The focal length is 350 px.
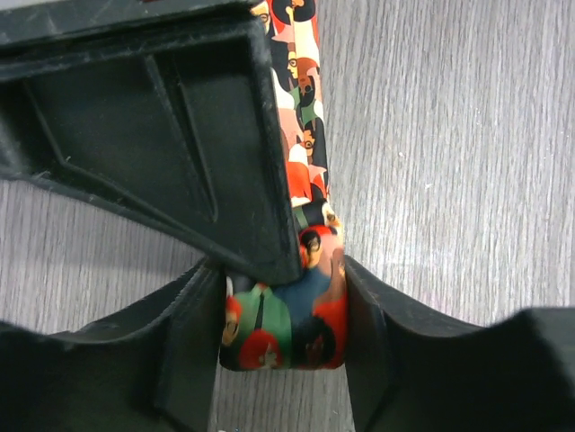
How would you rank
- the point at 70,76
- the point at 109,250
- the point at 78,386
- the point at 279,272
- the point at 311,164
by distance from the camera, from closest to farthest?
1. the point at 78,386
2. the point at 70,76
3. the point at 279,272
4. the point at 311,164
5. the point at 109,250

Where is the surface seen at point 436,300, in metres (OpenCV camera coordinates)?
(0.065, 0.036, 0.154)

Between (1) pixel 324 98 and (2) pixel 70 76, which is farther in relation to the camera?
(1) pixel 324 98

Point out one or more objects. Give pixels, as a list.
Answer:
- red floral tie (304,135)

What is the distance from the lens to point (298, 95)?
0.14m

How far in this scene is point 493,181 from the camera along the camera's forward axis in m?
0.16

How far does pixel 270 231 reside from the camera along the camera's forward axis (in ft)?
0.33

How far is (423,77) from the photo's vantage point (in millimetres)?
160

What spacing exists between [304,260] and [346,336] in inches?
1.07

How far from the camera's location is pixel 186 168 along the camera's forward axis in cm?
8.9

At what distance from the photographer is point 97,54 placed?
65mm

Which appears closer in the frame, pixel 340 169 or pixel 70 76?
pixel 70 76

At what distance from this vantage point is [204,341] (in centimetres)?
10.3

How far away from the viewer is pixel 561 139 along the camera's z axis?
0.16 meters

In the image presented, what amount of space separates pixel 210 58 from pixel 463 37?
0.455 feet

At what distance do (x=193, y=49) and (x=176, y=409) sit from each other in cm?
7.8

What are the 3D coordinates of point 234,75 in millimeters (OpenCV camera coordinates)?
(-12, -32, 78)

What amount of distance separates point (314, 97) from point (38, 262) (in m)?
0.14
